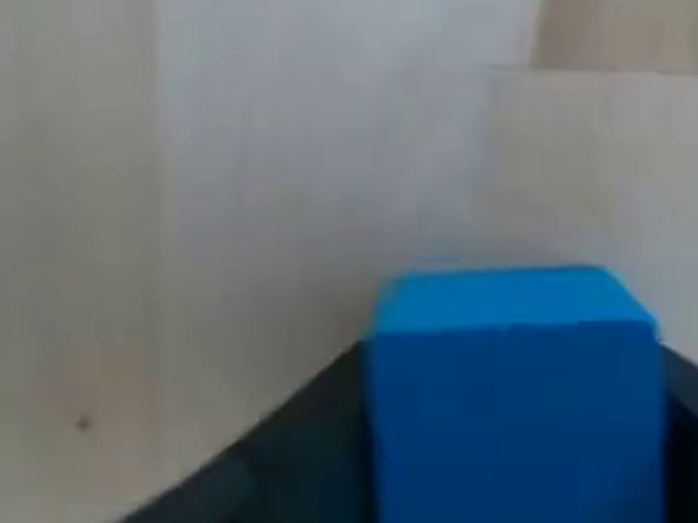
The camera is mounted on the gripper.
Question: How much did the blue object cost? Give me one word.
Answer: Unknown

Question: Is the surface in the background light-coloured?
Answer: Yes, it is pale.

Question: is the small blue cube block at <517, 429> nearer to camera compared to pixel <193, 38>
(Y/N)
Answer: Y

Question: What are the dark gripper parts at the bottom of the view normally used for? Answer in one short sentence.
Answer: They are normally used to grasp and hold objects.

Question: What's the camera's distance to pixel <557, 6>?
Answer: The distance from the camera to pixel <557, 6> comes out to 10.0 centimeters.

